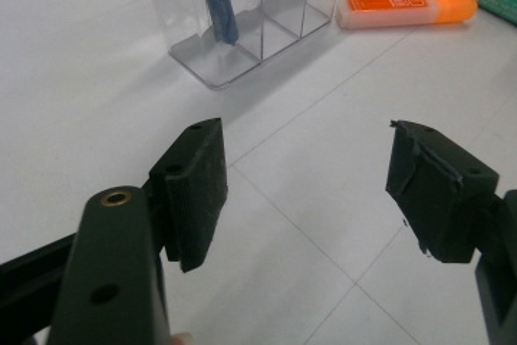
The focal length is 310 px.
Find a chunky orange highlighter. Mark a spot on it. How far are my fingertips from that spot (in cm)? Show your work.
Where the fingertips would meet: at (301, 158), depth ≈ 10.8 cm
Chunky orange highlighter: at (354, 17), depth ≈ 24.6 cm
Ahead = object depth - fingertip depth = 24.6 - 10.8 = 13.8 cm
Right of the fingertips ≈ 4.8 cm
Down from the fingertips ≈ -11.8 cm
Total distance = √(ahead² + right² + down²) = √(13.8² + 4.8² + (-11.8)²) = 18.8 cm
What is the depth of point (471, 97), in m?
0.225
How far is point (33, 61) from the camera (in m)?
0.214
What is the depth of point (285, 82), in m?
0.219
